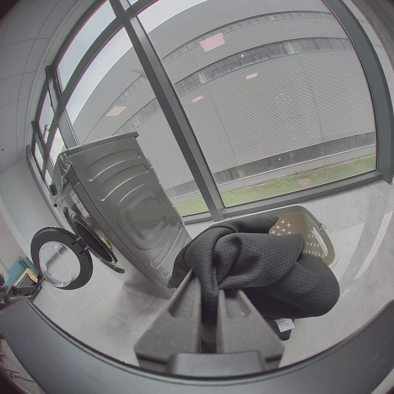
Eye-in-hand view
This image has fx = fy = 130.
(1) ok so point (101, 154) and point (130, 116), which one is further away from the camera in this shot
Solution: point (130, 116)
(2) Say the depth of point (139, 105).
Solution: 0.894 m
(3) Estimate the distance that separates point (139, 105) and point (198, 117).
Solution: 0.496 m
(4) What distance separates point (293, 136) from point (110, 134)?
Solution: 1.581 m
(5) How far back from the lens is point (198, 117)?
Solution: 0.867 m
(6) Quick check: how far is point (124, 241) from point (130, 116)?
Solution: 1.031 m
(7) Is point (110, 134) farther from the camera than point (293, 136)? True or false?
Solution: true
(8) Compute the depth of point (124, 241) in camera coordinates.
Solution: 0.467 m
